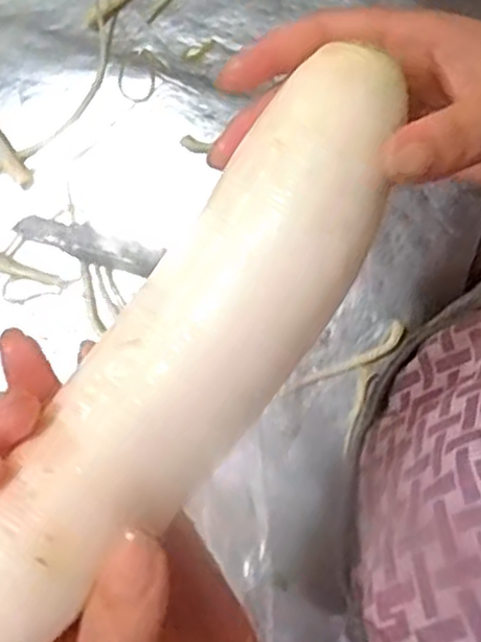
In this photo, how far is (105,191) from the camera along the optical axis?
0.601m

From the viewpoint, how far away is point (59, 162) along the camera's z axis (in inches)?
23.76

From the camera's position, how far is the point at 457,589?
0.335 metres

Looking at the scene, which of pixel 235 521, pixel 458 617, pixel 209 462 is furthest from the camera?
pixel 235 521

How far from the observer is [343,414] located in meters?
0.578

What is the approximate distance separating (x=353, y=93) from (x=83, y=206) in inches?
15.32

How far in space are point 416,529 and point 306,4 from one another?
17.05 inches

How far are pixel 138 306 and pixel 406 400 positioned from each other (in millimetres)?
231

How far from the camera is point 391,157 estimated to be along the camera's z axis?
0.239 metres

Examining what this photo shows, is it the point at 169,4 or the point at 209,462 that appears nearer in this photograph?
the point at 209,462

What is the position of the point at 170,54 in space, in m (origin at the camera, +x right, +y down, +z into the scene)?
(-0.059, -0.221, 0.605)

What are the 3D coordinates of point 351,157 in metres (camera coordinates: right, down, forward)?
(0.036, -0.053, 0.240)

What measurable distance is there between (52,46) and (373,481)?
436 mm

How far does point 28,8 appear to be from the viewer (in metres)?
0.615

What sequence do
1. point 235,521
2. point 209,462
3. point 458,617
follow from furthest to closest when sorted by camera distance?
point 235,521, point 458,617, point 209,462

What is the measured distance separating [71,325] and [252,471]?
0.574 ft

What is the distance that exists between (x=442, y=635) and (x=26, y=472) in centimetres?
19.9

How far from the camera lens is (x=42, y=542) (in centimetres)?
22.2

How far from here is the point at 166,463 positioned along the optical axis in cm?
23.3

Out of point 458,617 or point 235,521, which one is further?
point 235,521

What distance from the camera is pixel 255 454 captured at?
0.575 meters

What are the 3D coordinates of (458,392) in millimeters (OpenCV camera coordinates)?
(110, 34, 388)

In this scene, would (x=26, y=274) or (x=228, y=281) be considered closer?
(x=228, y=281)
